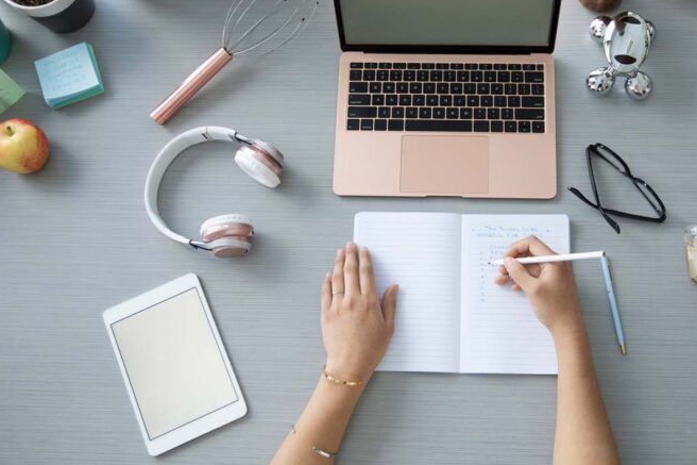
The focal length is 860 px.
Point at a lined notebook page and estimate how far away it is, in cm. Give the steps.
Location: (503, 308)
Opposite edges: (500, 371), (507, 216)
Apparent size = sqrt((507 - 500)^2 + (371 - 216)^2) = 155 px
True size: about 20.1 cm
Distance = focal length * true size / apparent size = 860 * 20.1 / 155 = 111.5 cm
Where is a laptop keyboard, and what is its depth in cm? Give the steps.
Location: (446, 98)
Opposite edges: (349, 96), (544, 100)
Apparent size = sqrt((544 - 349)^2 + (100 - 96)^2) = 195 px
True size: about 27.2 cm
Distance = focal length * true size / apparent size = 860 * 27.2 / 195 = 120.0 cm
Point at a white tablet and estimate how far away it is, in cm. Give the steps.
Location: (174, 363)
Opposite edges: (153, 291), (193, 437)
Apparent size = sqrt((193 - 153)^2 + (437 - 291)^2) = 151 px
True size: about 19.4 cm
Distance = focal length * true size / apparent size = 860 * 19.4 / 151 = 110.5 cm
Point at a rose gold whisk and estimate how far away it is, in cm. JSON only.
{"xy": [242, 42], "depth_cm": 124.2}
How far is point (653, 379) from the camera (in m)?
1.08
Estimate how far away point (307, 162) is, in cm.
118.1
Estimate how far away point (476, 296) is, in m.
1.12
